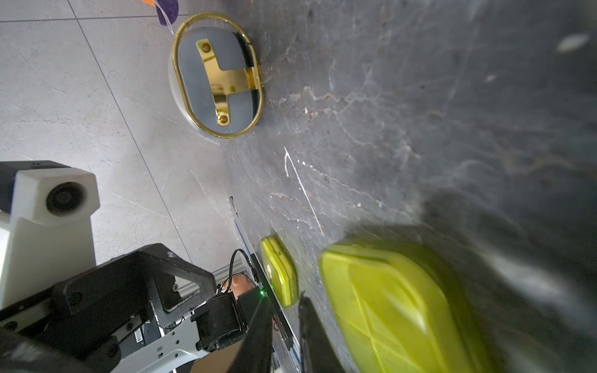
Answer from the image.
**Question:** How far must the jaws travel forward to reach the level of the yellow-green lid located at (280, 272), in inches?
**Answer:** 4.5 inches.

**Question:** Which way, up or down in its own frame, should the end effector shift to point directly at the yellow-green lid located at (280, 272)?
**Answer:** Down.

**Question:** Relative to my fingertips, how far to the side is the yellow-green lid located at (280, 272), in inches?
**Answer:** 0.4 inches to the left.

